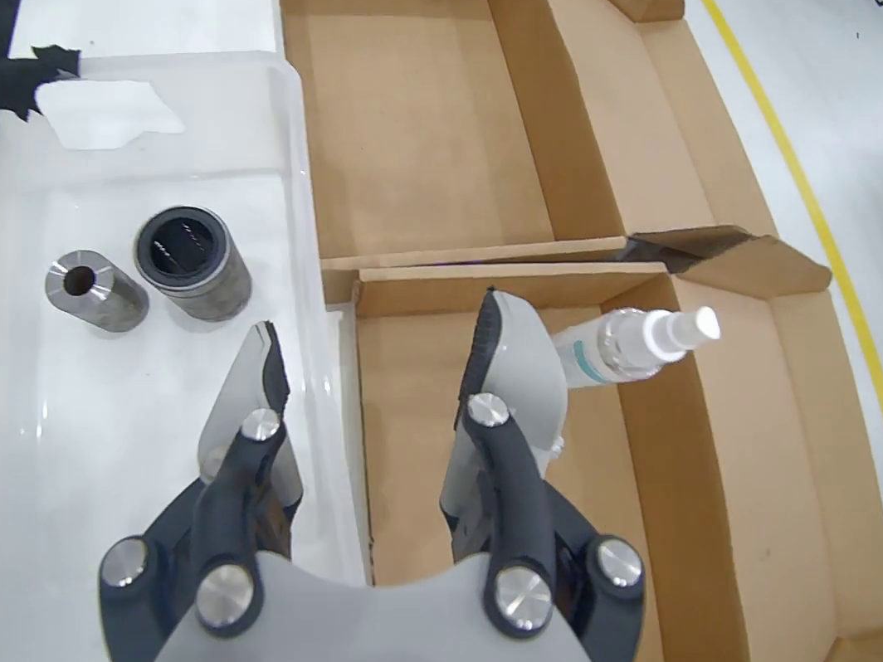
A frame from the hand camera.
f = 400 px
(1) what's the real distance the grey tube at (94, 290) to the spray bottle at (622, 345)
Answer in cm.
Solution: Around 29.0 cm, point to point.
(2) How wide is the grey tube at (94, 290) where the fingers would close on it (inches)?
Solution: About 1.4 in across.
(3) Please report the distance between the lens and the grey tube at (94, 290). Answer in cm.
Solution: Estimated at 21.9 cm.
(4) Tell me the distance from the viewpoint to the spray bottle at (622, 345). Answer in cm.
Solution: Looks like 20.3 cm.
